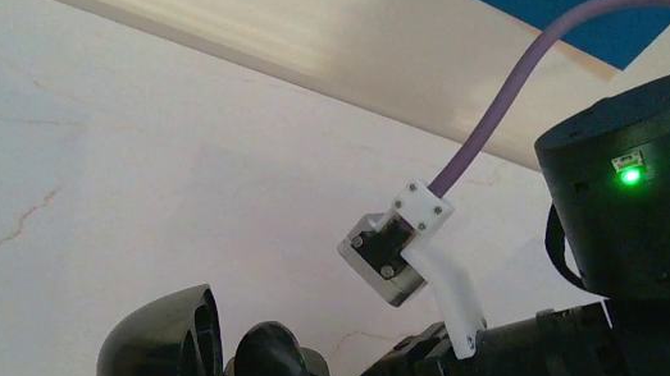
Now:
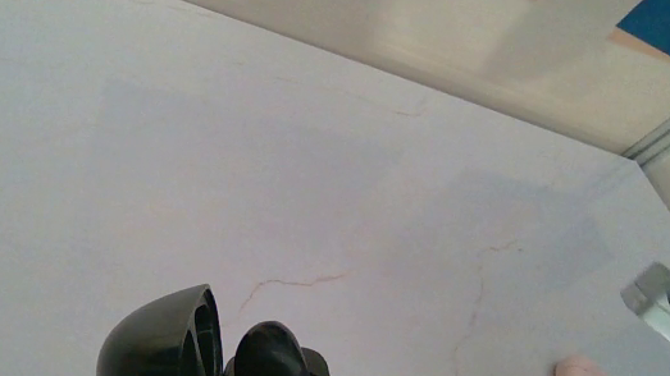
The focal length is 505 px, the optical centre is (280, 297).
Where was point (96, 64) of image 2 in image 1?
[206, 132]
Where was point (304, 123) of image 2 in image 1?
[385, 189]
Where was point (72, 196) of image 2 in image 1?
[185, 246]
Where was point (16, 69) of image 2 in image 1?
[141, 136]
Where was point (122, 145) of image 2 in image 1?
[227, 203]
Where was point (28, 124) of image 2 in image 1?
[150, 182]
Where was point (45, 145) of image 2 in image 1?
[163, 200]
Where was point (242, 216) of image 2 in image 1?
[331, 271]
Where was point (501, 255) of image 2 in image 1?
hidden
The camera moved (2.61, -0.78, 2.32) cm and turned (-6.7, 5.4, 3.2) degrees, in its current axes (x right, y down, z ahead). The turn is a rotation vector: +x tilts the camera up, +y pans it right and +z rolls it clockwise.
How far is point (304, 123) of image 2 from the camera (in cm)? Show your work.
In image 1: (385, 189)
Lens distortion: small
Without the rotation = (385, 189) rotated by (6.7, -5.4, -3.2) degrees = (331, 123)
Disparity in x = 331 - 304 = 27 px
Pixels from centre = 331 - 280 = 51 px
Depth = (focal length * move right - pixels from centre * move ahead) / disparity = (505 * 2.61 - 51 * 2.32) / 27 = (1318.05 - 118.32) / 27 = 1199.73 / 27 = 44.4 cm
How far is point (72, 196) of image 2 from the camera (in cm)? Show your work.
In image 1: (185, 246)
Lens distortion: small
Without the rotation = (185, 246) rotated by (6.7, -5.4, -3.2) degrees = (128, 190)
Disparity in x = 128 - 72 = 56 px
Pixels from centre = 128 - 280 = -152 px
Depth = (focal length * move right - pixels from centre * move ahead) / disparity = (505 * 2.61 - (-152) * 2.32) / 56 = (1318.05 - (-352.64)) / 56 = 1670.69 / 56 = 29.8 cm
